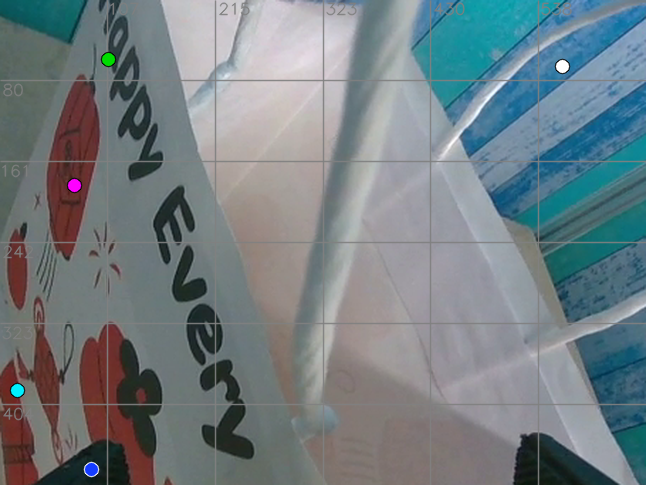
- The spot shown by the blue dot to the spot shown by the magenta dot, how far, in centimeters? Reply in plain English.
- Straight line: 12.4 centimetres.
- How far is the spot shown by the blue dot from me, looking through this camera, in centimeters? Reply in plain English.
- Depth: 8.0 centimetres.
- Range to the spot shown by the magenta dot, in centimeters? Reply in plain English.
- 18.2 centimetres.
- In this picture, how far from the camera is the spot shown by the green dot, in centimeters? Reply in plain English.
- Around 16.0 centimetres.
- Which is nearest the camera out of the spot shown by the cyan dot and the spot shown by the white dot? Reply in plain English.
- The spot shown by the cyan dot, by the look of it.
